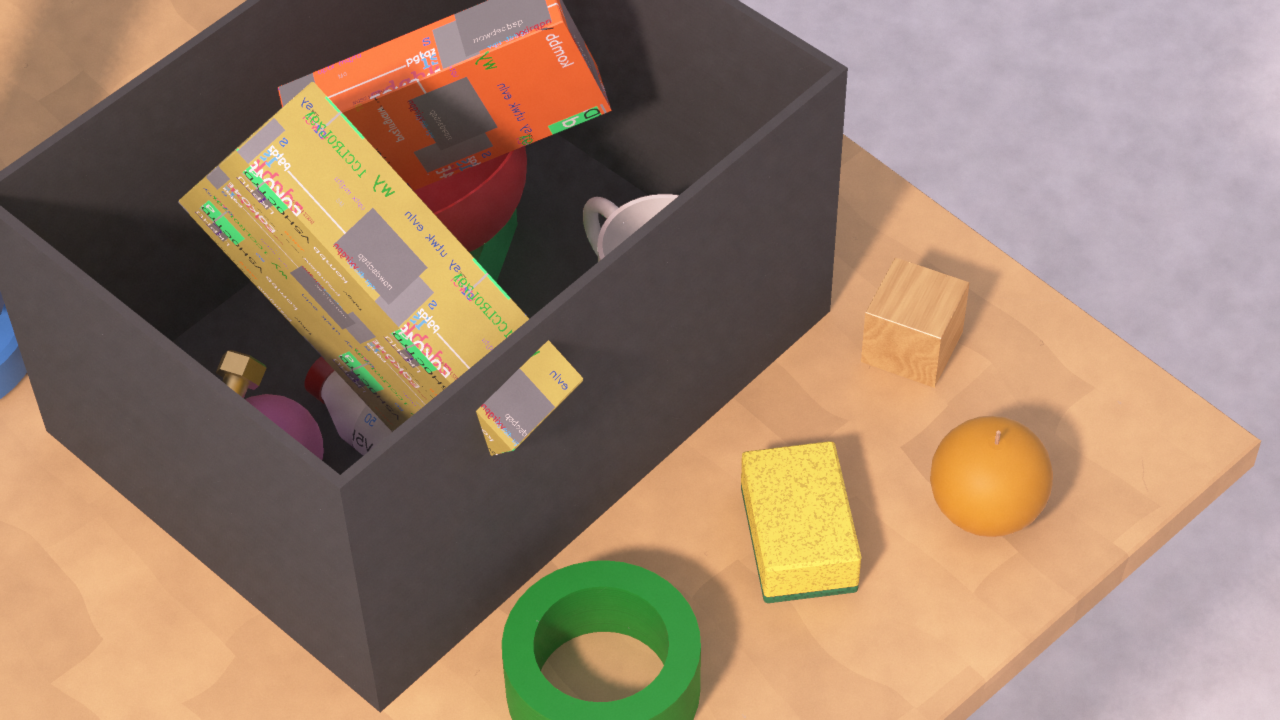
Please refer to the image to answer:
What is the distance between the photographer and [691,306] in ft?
4.83

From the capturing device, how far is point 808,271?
1.57 metres

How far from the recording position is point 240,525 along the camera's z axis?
142.3 centimetres

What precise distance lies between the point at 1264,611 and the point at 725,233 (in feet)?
3.95

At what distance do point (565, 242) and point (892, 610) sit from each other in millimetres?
347

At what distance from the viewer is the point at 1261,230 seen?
2.78 meters

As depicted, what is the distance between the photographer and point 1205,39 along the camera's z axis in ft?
9.72

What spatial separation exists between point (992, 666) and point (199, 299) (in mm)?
551

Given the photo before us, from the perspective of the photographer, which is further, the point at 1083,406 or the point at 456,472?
the point at 1083,406

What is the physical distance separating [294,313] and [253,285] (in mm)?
197

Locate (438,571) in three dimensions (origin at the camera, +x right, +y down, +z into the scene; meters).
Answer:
(-0.112, 0.117, 1.410)

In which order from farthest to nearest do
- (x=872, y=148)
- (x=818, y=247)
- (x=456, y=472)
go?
1. (x=872, y=148)
2. (x=818, y=247)
3. (x=456, y=472)

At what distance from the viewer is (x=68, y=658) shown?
4.842 ft

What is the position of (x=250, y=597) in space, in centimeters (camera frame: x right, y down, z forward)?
(-22.9, 13.9, 149.1)

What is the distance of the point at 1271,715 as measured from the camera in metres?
2.40

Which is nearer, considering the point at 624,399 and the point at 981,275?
the point at 624,399

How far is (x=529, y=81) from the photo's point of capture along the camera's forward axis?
4.862 ft
